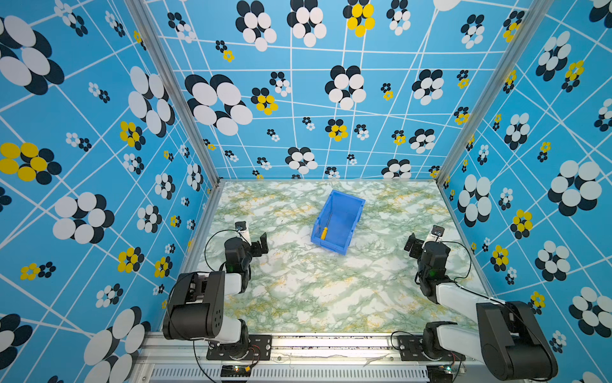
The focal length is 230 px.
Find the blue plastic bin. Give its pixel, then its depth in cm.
(340, 213), 108.4 cm
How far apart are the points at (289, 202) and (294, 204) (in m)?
0.025
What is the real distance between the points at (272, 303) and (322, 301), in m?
0.178
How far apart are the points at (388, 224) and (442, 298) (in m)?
0.463
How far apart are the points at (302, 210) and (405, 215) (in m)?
0.481
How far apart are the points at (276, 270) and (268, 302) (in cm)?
11.8
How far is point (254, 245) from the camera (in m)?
0.838
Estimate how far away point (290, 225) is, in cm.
104.9
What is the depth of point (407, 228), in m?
1.042
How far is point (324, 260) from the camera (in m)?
0.946
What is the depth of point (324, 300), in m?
0.851
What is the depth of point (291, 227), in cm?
104.7
